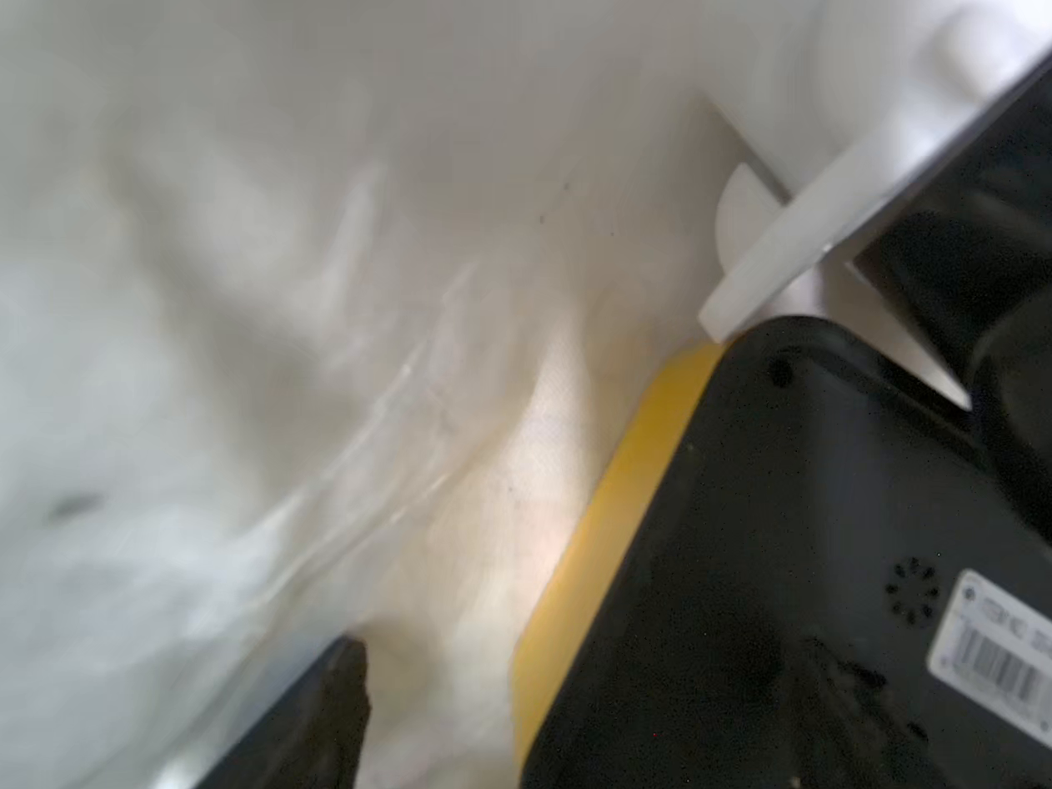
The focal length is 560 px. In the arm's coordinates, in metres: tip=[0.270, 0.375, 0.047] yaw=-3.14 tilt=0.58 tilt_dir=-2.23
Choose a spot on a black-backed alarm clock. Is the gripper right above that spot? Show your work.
Black-backed alarm clock: at (816, 556)
Going straight down, the gripper lands at: (507, 594)
Offset right in the image ≈ 0.044 m
Offset up in the image ≈ 0.017 m
Image right, in the arm's axes = (cos(yaw), sin(yaw)) = (cos(-3.14), sin(-3.14)) = (-1.000, -0.002)
Image up, in the arm's axes = (-sin(yaw), cos(yaw)) = (0.002, -1.000)
Move = offset right × image right + offset up × image up = 0.044 × (-1.000, -0.002) + 0.017 × (0.002, -1.000) = (-0.044, -0.017) m
Target = tip + move = (0.270, 0.375) + (-0.044, -0.017) = (0.226, 0.358) m
Length of the move = √((-0.044)² + (-0.017)²) = 0.047 m
Lined up (within 0.02 m)? 0.047 ≥ 0.02, so no
